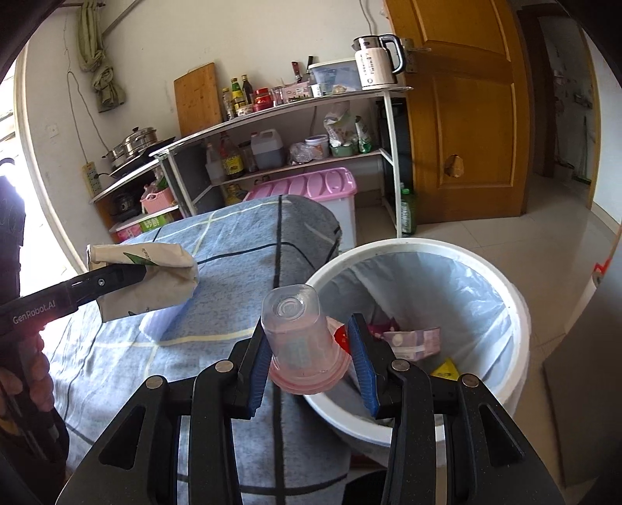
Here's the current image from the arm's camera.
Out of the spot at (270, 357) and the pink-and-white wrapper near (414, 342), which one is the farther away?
Comparing the pink-and-white wrapper near (414, 342) and the spot at (270, 357), the more distant object is the pink-and-white wrapper near (414, 342).
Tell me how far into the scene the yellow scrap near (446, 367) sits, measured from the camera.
The estimated depth of the yellow scrap near (446, 367) from the camera is 0.249 m.
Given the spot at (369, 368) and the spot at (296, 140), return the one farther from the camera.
Ranking the spot at (369, 368) and the spot at (296, 140) by depth, the farther comes out as the spot at (296, 140).
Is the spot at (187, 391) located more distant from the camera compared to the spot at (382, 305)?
no
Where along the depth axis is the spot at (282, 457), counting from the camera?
The picture puts the spot at (282, 457) at a depth of 0.129 m.
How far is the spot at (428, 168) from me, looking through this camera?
The camera's distance to the spot at (428, 168) comes out to 1.000 m.
